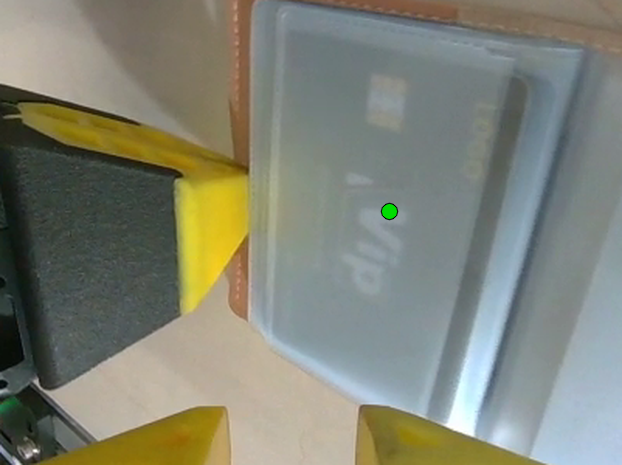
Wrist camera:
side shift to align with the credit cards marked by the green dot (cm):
right: 2
